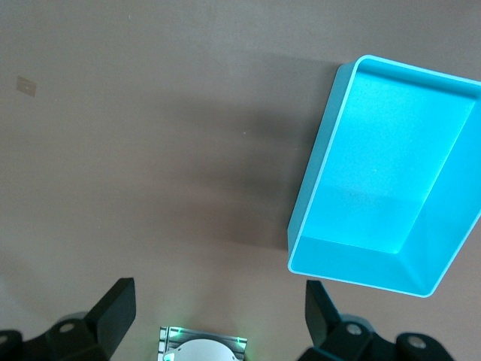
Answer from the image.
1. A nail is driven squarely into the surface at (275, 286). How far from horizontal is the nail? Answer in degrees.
approx. 90°
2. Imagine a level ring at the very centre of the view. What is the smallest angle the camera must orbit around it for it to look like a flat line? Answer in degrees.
approx. 68°
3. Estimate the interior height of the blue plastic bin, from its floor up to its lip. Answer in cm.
approx. 9.8 cm
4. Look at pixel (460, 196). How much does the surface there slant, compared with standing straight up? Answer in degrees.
approx. 2°
